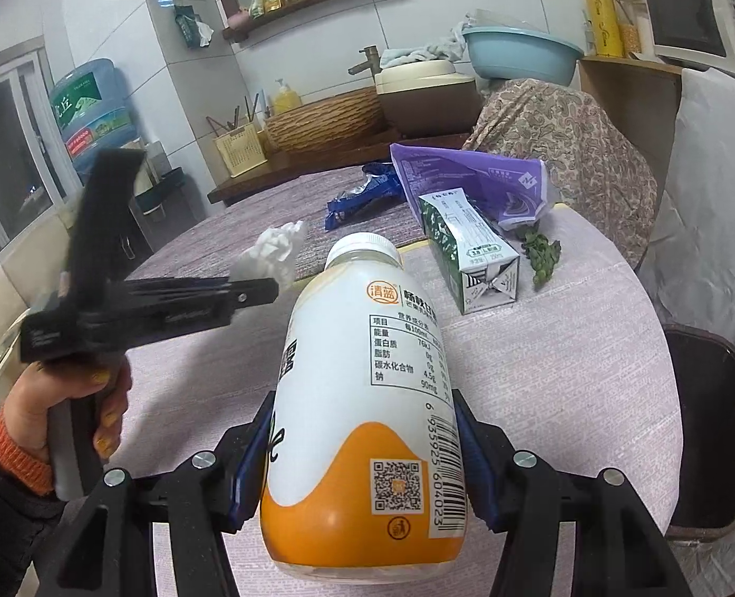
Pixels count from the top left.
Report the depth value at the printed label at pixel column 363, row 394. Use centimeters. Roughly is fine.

8 centimeters

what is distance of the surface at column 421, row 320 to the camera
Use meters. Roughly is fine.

0.11 meters

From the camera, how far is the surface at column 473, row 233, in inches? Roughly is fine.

9 inches

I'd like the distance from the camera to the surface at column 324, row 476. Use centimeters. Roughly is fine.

7 centimeters

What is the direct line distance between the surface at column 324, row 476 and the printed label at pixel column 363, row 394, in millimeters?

24 millimeters

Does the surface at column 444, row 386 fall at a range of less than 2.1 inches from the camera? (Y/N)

N

